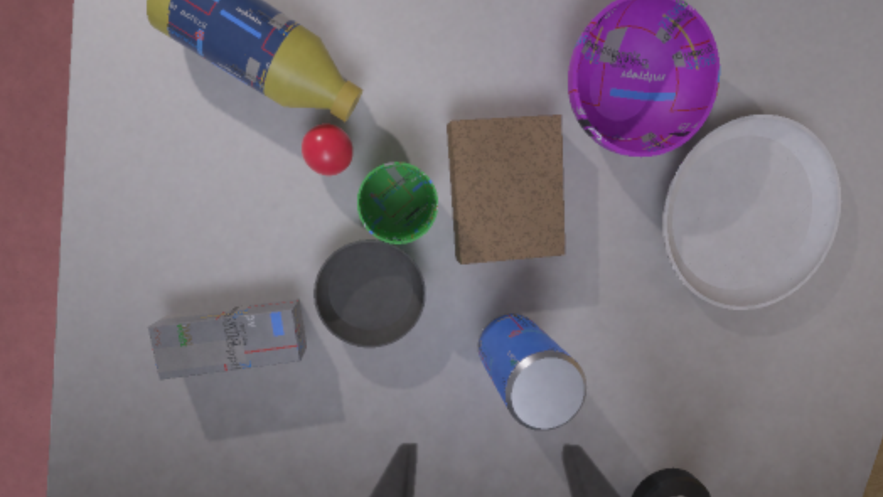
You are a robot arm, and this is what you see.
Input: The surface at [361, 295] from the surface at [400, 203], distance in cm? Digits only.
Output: 9.3
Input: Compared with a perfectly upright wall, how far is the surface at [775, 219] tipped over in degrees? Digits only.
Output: 90
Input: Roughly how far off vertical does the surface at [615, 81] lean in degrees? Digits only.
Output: 90
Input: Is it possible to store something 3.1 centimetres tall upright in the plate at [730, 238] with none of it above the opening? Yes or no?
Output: No
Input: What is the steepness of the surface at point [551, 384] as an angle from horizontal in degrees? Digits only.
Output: 0
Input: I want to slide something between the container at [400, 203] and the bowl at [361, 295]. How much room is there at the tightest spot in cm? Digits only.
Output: 0.5
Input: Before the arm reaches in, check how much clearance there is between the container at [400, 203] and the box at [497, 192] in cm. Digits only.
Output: 2.0
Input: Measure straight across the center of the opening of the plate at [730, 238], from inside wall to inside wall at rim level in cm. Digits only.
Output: 18.4
